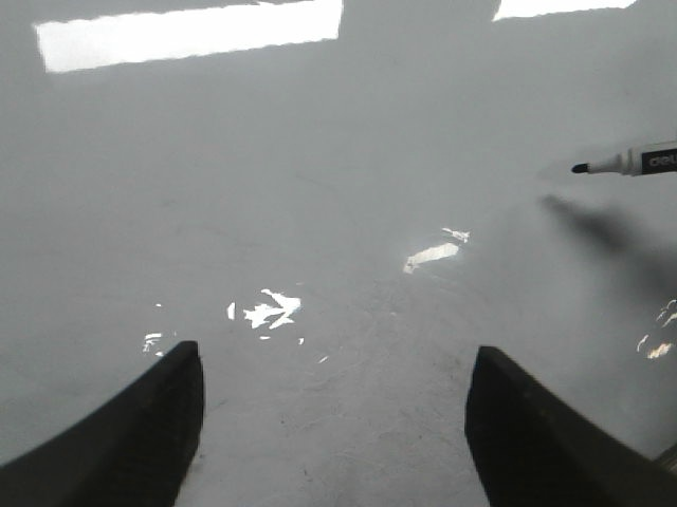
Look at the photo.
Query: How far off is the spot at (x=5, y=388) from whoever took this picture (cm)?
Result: 17.6
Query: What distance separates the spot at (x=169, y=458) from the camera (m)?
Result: 0.091
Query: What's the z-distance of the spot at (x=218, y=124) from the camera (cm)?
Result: 21.6
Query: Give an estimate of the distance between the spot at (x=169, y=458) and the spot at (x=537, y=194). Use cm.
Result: 24.5
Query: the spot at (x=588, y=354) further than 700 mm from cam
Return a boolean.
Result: false
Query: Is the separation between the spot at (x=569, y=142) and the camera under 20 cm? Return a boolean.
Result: false
